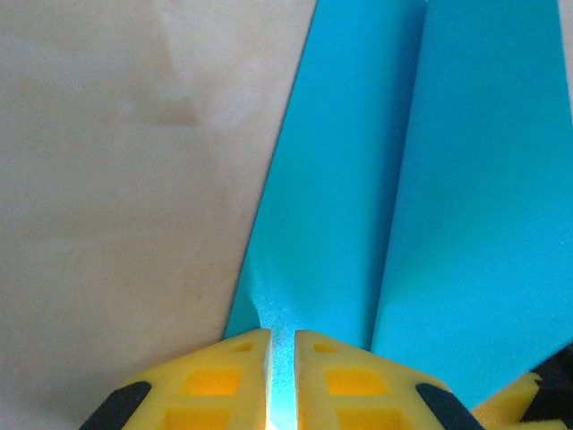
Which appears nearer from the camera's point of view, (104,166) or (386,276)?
(104,166)

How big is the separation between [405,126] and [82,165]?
0.093m

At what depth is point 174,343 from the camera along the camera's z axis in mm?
77

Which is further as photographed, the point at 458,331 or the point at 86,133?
the point at 458,331

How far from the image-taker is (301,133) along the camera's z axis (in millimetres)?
82

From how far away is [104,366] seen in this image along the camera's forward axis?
0.224ft

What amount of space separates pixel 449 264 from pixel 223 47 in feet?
0.292

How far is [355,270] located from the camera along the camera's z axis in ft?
0.356

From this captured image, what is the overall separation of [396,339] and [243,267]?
65mm

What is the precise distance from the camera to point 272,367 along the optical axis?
9.8 cm

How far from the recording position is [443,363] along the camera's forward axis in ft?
0.371

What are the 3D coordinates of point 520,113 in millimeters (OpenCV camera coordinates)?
(69, -30, 100)

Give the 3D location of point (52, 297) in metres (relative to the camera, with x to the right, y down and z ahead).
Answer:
(-0.039, 0.014, 0.059)

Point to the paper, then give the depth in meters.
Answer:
[358,179], 0.100 meters

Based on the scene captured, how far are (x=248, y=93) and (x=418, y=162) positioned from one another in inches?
2.52

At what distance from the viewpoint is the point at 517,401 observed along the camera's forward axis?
0.136 m

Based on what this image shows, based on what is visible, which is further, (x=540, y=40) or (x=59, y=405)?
(x=540, y=40)

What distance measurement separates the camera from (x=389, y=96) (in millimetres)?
104
